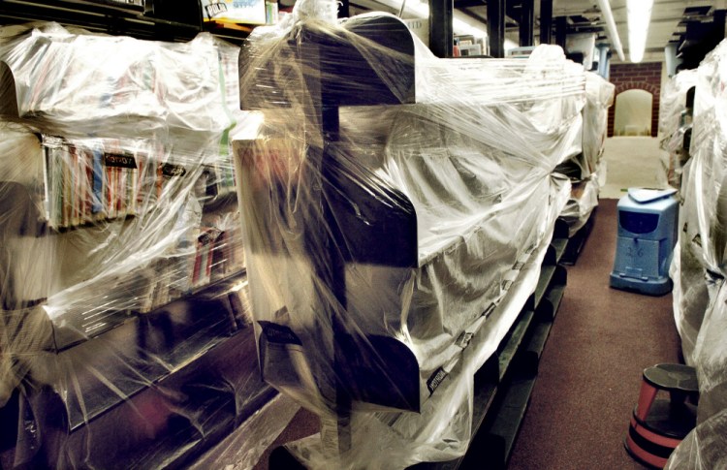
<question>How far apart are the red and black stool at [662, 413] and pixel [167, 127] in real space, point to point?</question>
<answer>Close to 7 feet.</answer>
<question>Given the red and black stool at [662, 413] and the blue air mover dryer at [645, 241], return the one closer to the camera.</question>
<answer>Should be the red and black stool.</answer>
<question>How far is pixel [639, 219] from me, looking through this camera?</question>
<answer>It's roughly 13 feet from the lens.</answer>
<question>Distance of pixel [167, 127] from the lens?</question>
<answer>9 feet or so.</answer>
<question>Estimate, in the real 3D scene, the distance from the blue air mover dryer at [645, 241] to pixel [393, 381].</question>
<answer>roughly 8 feet</answer>
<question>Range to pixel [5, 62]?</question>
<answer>About 8 feet.</answer>
